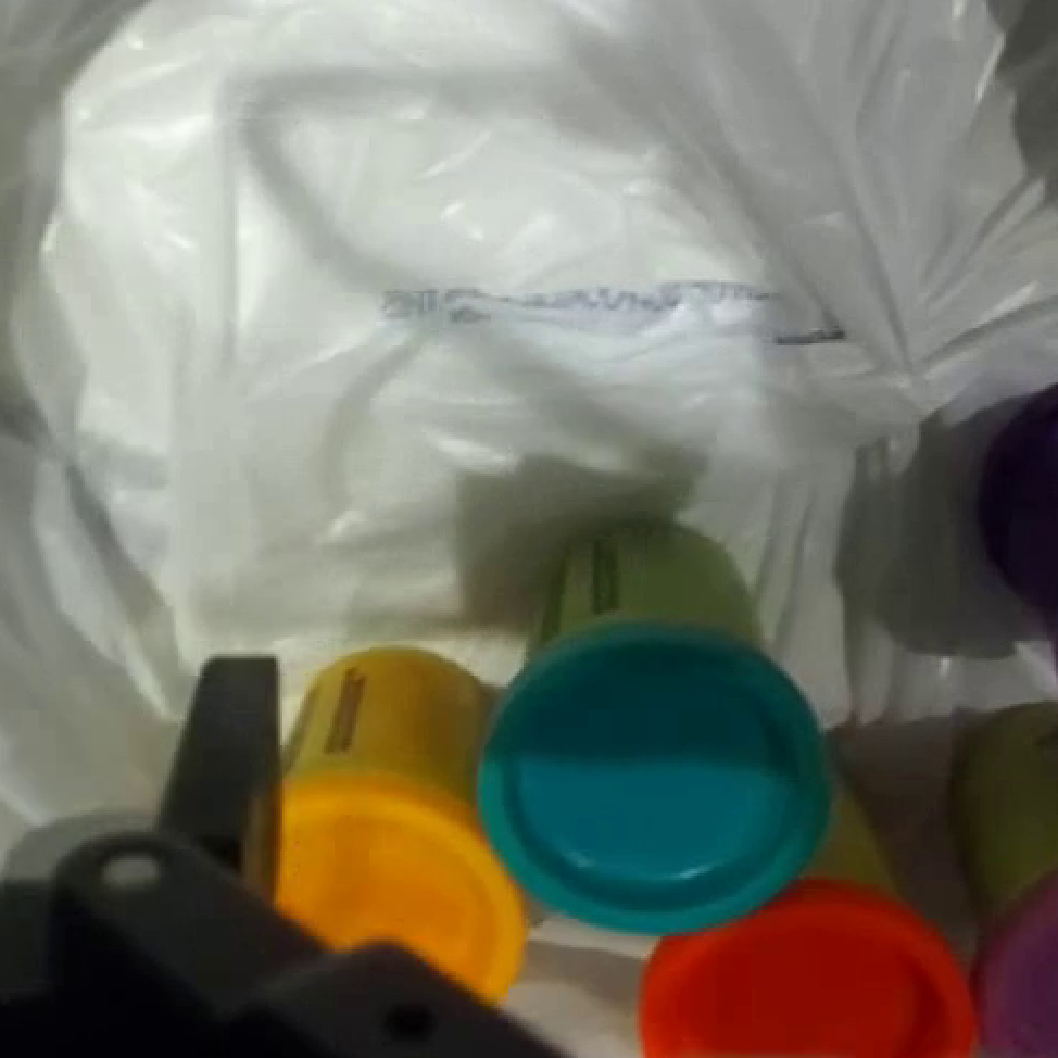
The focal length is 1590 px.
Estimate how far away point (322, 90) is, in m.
0.241
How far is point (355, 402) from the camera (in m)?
0.260
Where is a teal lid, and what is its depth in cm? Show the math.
Pixel: (650, 759)
Opposite edges: (479, 778), (828, 778)
Apparent size = 828 - 479 = 349 px
True size: about 4.8 cm
Depth = focal length * true size / apparent size = 1590 * 4.8 / 349 = 21.9 cm
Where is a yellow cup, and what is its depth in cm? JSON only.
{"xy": [389, 867], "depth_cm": 22.8}
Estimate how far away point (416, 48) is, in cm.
23.7
